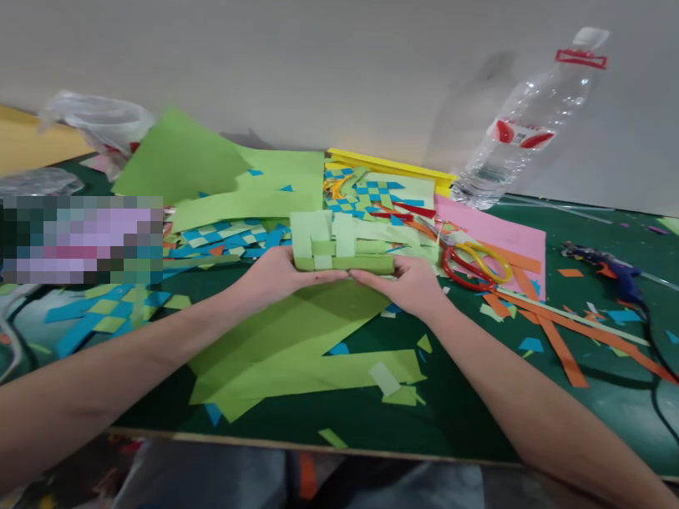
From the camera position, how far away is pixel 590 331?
0.316m

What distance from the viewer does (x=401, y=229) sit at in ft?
1.381

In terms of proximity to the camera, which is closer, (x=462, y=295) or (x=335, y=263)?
(x=335, y=263)

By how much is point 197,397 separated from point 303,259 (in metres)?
0.179

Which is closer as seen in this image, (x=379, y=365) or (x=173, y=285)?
(x=379, y=365)

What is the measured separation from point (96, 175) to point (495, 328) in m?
0.696

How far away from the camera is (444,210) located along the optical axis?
0.473 meters

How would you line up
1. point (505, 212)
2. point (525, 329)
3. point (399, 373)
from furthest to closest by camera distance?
1. point (505, 212)
2. point (525, 329)
3. point (399, 373)

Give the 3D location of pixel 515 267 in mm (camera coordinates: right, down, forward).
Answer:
(277, 27, 383)

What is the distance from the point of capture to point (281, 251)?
0.283 m

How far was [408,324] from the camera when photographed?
312mm

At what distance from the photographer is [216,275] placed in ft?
1.152

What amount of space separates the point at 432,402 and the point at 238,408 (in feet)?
0.580

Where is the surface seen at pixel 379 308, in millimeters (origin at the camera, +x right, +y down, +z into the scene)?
(51, 88, 326)

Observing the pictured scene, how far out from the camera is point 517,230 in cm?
44.9

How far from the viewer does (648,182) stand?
504 millimetres

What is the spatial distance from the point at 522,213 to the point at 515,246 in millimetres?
139

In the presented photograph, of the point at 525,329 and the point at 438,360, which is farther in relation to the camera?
the point at 525,329

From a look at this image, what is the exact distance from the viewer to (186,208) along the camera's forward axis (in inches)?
16.95

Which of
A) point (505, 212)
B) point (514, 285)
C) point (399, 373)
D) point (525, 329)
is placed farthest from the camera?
point (505, 212)

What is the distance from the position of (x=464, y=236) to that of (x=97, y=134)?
1.846 ft

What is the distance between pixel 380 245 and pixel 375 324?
0.402 ft

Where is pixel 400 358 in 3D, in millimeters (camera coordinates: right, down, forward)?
(66, 147, 282)
